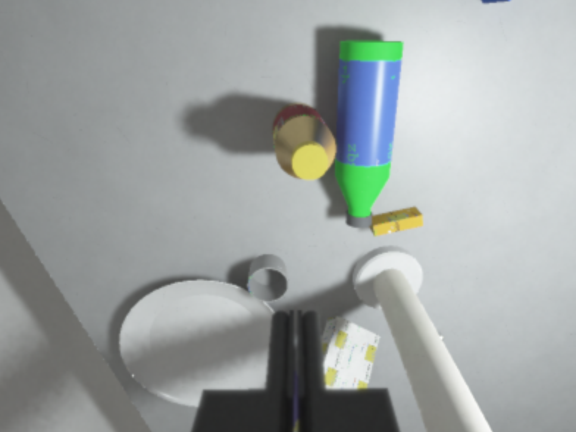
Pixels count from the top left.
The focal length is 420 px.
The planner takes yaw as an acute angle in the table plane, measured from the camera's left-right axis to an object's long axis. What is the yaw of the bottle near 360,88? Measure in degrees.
89
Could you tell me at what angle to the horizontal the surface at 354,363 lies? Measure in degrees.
47
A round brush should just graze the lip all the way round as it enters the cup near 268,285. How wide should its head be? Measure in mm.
47
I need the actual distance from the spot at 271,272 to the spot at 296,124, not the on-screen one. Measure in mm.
228
